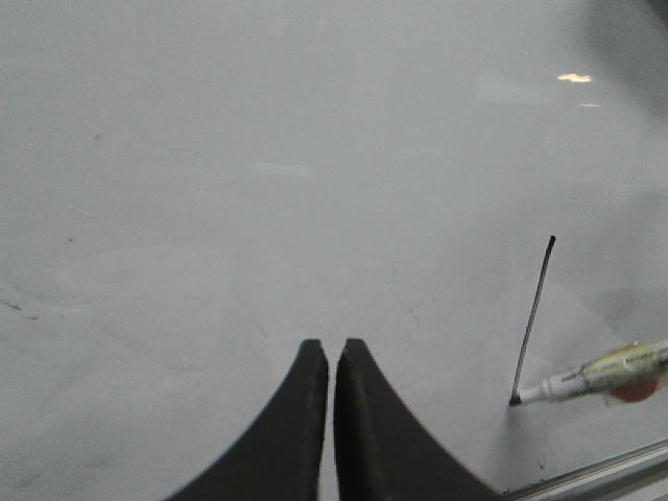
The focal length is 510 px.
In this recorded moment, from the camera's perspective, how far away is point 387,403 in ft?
0.280

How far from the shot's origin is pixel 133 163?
0.175m

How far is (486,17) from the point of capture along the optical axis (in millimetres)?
234

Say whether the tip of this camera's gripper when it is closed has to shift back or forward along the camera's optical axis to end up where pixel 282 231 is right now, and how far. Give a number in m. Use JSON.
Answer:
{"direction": "forward", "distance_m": 0.092}

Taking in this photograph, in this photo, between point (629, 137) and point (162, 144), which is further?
point (629, 137)

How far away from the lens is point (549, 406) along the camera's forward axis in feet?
1.080

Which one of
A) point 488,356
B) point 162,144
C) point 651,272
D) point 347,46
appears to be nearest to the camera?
point 162,144

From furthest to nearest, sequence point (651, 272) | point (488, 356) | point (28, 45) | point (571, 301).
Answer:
point (651, 272) > point (571, 301) > point (488, 356) > point (28, 45)

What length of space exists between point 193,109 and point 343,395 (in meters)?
0.124

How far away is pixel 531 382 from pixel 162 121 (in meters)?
0.260

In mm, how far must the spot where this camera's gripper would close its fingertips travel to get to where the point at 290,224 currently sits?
101

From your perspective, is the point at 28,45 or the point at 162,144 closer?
the point at 28,45

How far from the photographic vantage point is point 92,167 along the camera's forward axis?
0.169 metres

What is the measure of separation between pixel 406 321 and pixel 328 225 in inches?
2.74

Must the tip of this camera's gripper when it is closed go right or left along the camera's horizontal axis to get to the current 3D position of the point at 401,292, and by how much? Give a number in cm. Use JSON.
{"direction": "right", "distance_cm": 3.2}

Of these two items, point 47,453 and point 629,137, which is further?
point 629,137

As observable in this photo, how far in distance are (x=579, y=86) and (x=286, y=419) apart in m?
0.260

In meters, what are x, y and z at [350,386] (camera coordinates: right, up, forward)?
(0.003, -0.028, 0.091)

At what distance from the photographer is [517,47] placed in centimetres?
24.7

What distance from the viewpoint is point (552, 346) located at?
0.316m

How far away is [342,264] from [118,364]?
9.6 cm

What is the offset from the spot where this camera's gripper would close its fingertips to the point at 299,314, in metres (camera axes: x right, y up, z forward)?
(-0.015, -0.003, 0.104)

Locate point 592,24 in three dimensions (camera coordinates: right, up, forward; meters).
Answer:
(0.133, 0.106, 0.269)

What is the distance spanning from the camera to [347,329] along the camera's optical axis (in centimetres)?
23.5

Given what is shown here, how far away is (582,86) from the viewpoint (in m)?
0.276

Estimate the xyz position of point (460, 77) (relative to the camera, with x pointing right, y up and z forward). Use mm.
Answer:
(57, 69, 235)

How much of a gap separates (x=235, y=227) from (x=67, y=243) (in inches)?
2.24
